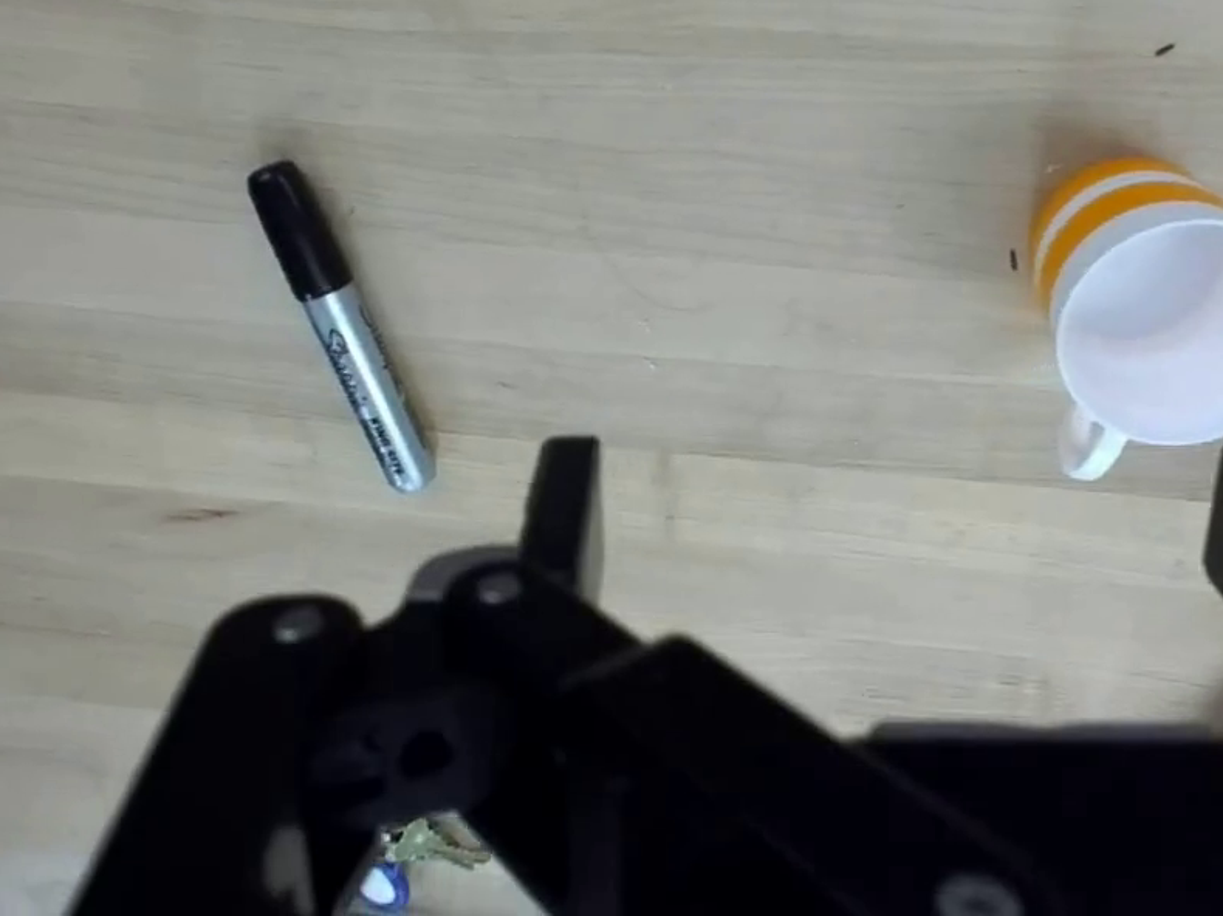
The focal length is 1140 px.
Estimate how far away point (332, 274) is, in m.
0.43
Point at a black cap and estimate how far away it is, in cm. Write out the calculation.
Position in the image: (299, 232)
Opposite edges: (267, 166), (326, 293)
Size in the image = √((326 − 267)² + (293 − 166)²) = 140 px
True size ≈ 5.0 cm
Distance = focal length × true size / size in the image = 1140 × 5.0 / 140 = 40.7 cm
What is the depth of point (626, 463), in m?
0.47
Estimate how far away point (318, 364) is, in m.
0.47
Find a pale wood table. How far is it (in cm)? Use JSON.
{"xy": [705, 110], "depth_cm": 40.5}
